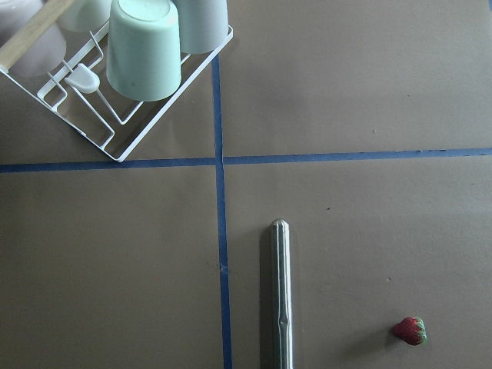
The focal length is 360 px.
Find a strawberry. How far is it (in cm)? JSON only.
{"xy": [410, 330], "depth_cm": 41.4}
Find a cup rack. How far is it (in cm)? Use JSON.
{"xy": [115, 122], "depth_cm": 44.5}
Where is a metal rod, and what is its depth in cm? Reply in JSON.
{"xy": [280, 240], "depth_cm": 42.7}
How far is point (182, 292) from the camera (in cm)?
42.5
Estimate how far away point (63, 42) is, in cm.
37.3
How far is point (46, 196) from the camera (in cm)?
42.9
